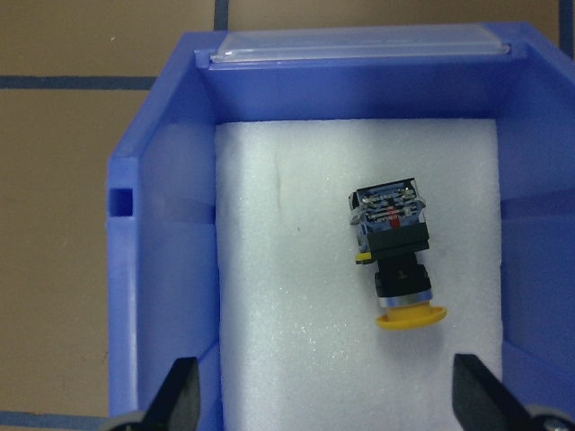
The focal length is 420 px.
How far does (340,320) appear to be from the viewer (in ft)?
0.818

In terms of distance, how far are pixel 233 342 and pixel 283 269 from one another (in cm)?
5.3

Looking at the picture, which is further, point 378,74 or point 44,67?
point 44,67

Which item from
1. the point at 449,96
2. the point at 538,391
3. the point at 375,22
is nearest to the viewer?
the point at 538,391

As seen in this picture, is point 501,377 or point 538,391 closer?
point 538,391

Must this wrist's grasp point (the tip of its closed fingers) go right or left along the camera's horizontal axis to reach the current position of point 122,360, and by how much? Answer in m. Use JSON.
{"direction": "left", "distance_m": 0.072}

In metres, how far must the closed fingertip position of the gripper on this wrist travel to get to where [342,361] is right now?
0.094

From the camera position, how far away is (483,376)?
0.416ft

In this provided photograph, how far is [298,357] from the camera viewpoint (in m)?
0.248

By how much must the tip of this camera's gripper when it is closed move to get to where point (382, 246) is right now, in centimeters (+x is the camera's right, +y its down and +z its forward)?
(3.7, -4.2, 6.1)

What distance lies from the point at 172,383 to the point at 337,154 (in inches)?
6.74

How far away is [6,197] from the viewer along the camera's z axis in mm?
294

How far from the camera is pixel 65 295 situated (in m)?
0.289

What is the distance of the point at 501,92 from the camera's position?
0.239 metres

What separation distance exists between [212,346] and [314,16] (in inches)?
9.02

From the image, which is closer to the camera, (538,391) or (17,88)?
(538,391)

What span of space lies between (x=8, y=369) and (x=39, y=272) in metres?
0.071

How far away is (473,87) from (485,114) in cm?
2.8

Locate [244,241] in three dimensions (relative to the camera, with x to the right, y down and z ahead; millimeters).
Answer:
(-28, 15, 255)

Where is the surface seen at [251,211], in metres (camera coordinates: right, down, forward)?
(-0.024, -0.003, 0.256)

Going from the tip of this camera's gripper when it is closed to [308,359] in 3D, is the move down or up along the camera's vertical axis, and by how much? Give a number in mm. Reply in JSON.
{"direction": "down", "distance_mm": 27}

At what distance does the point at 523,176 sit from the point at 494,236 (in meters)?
0.042

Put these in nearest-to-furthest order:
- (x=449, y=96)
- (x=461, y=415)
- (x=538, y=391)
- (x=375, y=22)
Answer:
(x=461, y=415), (x=538, y=391), (x=449, y=96), (x=375, y=22)

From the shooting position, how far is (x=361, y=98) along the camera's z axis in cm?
24.4

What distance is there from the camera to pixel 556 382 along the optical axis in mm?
194

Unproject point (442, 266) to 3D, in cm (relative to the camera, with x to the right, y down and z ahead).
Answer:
(9.1, 2.9, 25.0)

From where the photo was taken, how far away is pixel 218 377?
249 mm
